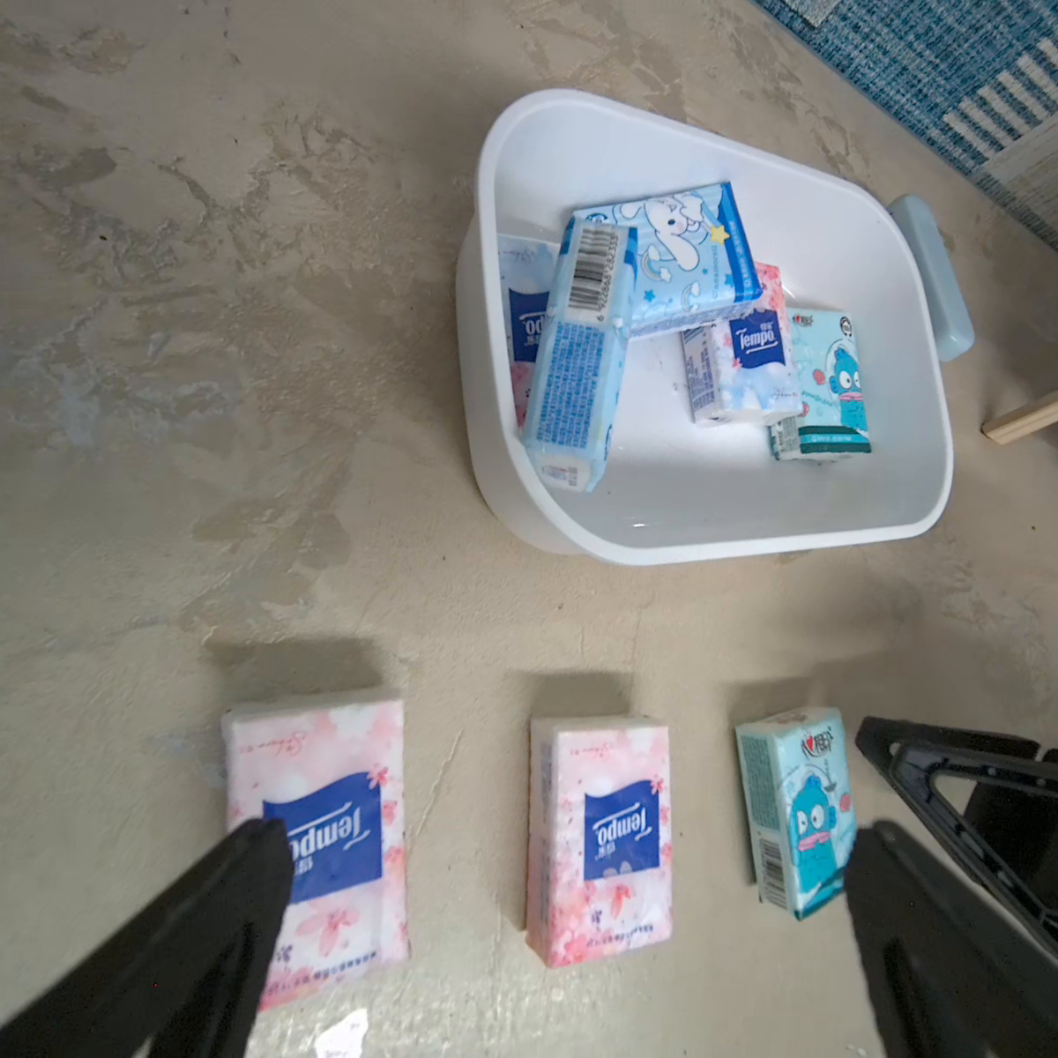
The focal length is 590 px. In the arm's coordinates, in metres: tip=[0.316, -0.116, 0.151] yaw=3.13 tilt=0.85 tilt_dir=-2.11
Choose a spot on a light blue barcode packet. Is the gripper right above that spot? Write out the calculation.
Light blue barcode packet: pixel (587, 321)
Where the gripper would land: (406, 760)
Error right in the picture ≈ 0.034 m
Error up in the picture ≈ 0.122 m
Picture right, in the arm's axes = (cos(yaw), sin(yaw)) = (cos(3.13), sin(3.13)) = (-1.000, 0.012)
Picture up, in the arm's axes = (-sin(yaw), cos(yaw)) = (-0.012, -1.000)
Move = error right × picture right + error up × picture up = 0.034 × (-1.000, 0.012) + 0.122 × (-0.012, -1.000) = (-0.035, -0.122) m
New position = tip + move = (0.316, -0.116) + (-0.035, -0.122) = (0.281, -0.238) m
Length of the move = √((-0.035)² + (-0.122)²) = 0.127 m
Lined up (within 0.02 m)? 0.127 ≥ 0.02, so no
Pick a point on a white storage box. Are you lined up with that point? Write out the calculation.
White storage box: pixel (693, 497)
Where the gripper would land: (406, 760)
Error right in the picture ≈ 0.136 m
Error up in the picture ≈ 0.100 m
Picture right, in the arm's axes = (cos(yaw), sin(yaw)) = (cos(3.13), sin(3.13)) = (-1.000, 0.012)
Picture up, in the arm's axes = (-sin(yaw), cos(yaw)) = (-0.012, -1.000)
Move = error right × picture right + error up × picture up = 0.136 × (-1.000, 0.012) + 0.100 × (-0.012, -1.000) = (-0.137, -0.098) m
New position = tip + move = (0.316, -0.116) + (-0.137, -0.098) = (0.179, -0.214) m
Length of the move = √((-0.137)² + (-0.098)²) = 0.168 m
Lined up (within 0.02 m)? 0.168 ≥ 0.02, so no
